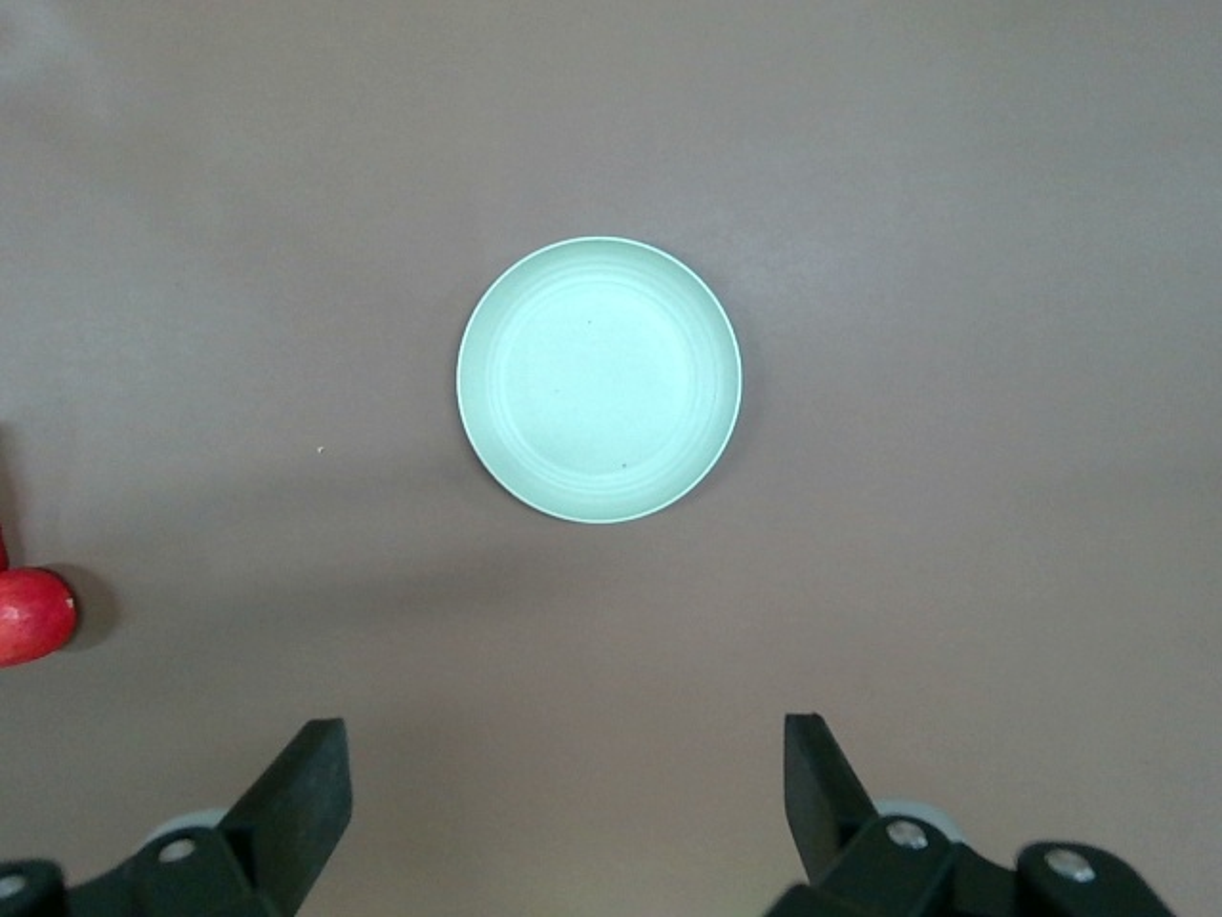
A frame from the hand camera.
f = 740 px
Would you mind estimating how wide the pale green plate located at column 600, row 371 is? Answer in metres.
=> approximately 0.225 m
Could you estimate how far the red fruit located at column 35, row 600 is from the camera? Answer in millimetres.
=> approximately 573 mm
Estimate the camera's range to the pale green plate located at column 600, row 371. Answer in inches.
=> approximately 23.7 in
